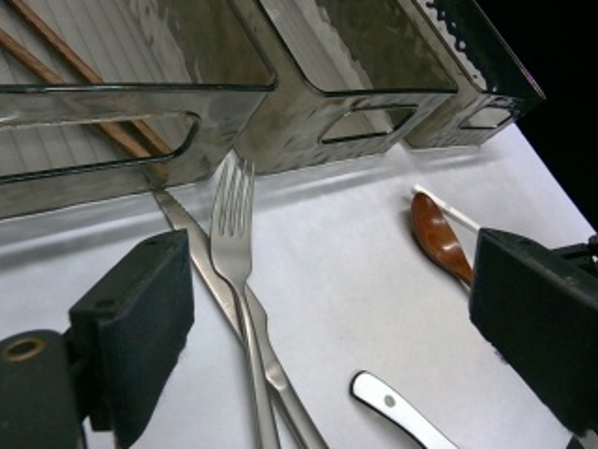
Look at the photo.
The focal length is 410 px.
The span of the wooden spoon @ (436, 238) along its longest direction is 7 cm.
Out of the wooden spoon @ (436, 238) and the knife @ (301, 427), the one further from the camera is the wooden spoon.
